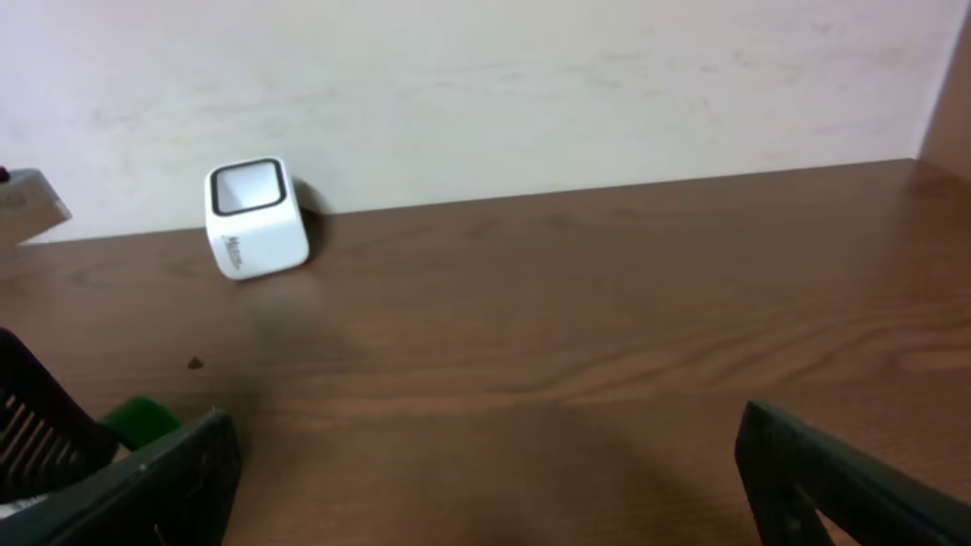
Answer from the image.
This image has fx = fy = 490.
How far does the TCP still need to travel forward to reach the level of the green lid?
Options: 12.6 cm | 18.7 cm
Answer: 12.6 cm
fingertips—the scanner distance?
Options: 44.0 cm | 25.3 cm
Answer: 44.0 cm
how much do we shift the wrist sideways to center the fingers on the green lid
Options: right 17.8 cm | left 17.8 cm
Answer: left 17.8 cm
